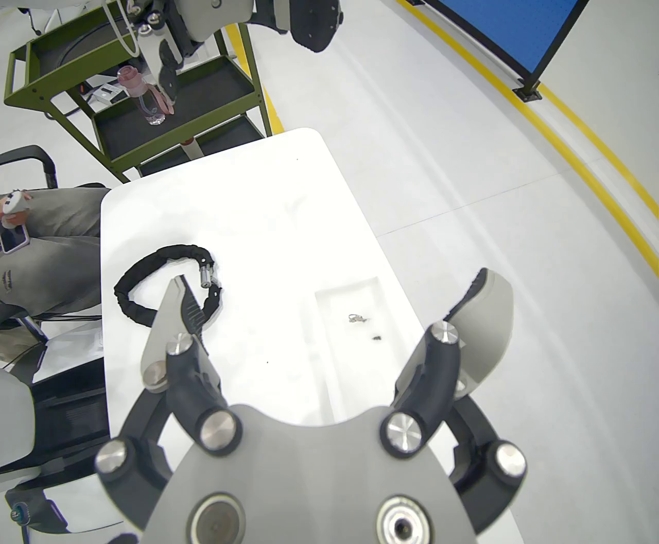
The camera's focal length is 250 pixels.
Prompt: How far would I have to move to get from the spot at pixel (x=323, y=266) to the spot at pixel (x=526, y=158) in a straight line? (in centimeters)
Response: Approximately 164.2 centimetres

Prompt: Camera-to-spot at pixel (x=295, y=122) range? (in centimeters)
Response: Approximately 152.9 centimetres

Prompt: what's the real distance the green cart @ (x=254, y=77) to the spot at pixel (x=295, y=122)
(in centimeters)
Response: Approximately 64.8 centimetres

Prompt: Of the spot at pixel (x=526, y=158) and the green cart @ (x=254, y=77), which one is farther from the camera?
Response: The spot at pixel (x=526, y=158)

